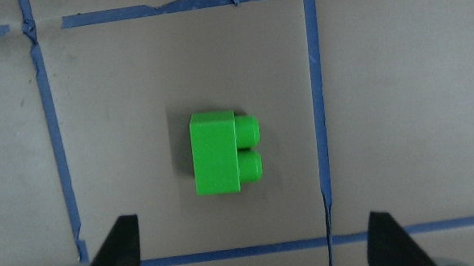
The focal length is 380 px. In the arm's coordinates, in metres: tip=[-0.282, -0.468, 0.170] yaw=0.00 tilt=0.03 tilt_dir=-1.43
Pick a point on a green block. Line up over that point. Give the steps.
Green block: at (223, 137)
Going straight down, the gripper lands at: (237, 129)
Offset right in the picture ~ -0.012 m
Offset up in the picture ~ -0.006 m
Picture right, in the arm's axes = (cos(yaw), sin(yaw)) = (cos(0.00), sin(0.00)) = (1.000, 0.000)
Picture up, in the arm's axes = (-sin(yaw), cos(yaw)) = (0.000, 1.000)
Move = offset right * picture right + offset up * picture up = -0.012 * (1.000, 0.000) + (-0.006) * (0.000, 1.000) = (-0.012, -0.006) m
Goal = tip + move = (-0.282, -0.468) + (-0.012, -0.006) = (-0.294, -0.474) m
Distance to move = sqrt((-0.012)**2 + (-0.006)**2) = 0.013 m
Lined up to begin with (within 0.02 m)? 0.013 < 0.02, so yes
